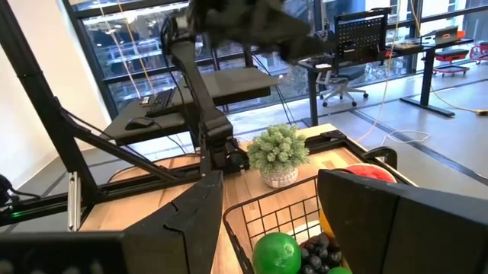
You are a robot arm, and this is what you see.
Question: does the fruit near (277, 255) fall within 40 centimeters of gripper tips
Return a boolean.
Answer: true

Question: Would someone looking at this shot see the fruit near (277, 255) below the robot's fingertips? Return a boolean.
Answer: true

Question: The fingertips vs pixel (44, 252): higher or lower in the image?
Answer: higher

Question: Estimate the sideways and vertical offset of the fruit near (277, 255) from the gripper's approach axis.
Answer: right by 2.7 centimeters; down by 20.5 centimeters

